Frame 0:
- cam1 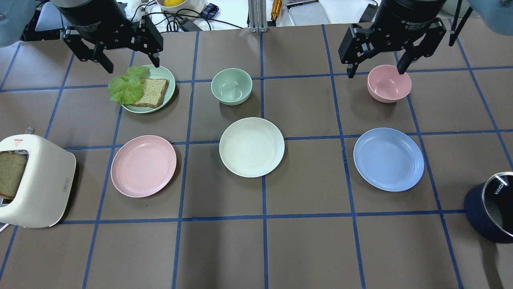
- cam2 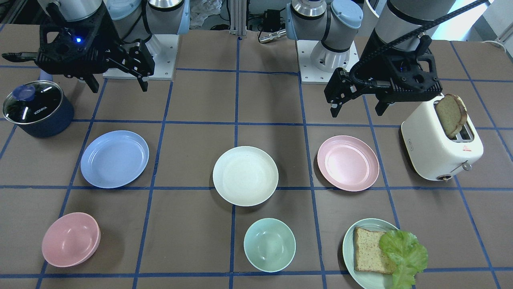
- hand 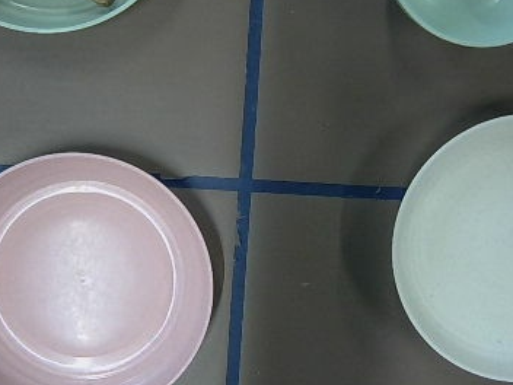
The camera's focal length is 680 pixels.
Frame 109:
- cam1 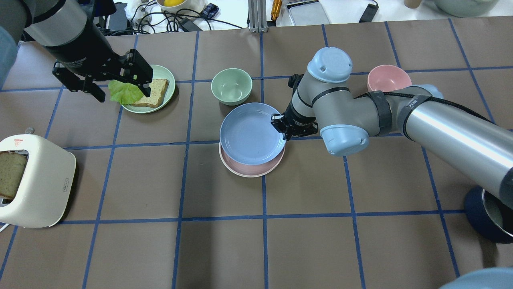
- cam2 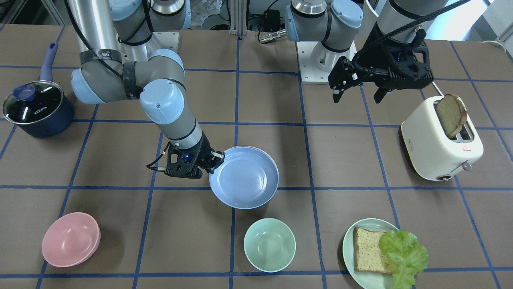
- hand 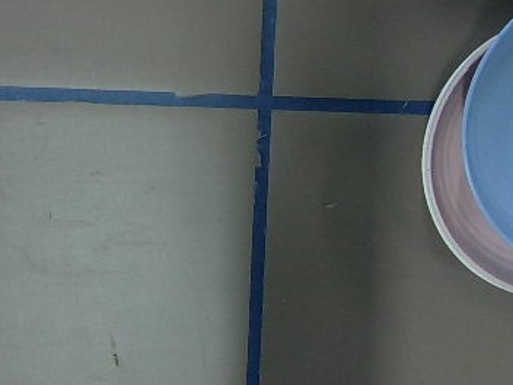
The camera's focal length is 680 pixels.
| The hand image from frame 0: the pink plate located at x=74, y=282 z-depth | 52.0 cm |
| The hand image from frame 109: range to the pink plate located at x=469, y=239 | 49.5 cm |
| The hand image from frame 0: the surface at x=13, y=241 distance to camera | 51.2 cm |
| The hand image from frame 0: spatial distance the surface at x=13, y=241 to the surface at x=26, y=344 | 8.2 cm |
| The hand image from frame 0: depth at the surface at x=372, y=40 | 50.5 cm |
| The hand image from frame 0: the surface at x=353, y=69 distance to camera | 50.7 cm |
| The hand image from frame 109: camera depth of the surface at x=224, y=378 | 51.8 cm |
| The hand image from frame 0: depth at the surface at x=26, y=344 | 52.5 cm |
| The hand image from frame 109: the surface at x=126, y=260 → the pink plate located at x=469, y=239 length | 25.1 cm |
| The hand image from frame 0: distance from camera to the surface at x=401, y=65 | 50.8 cm |
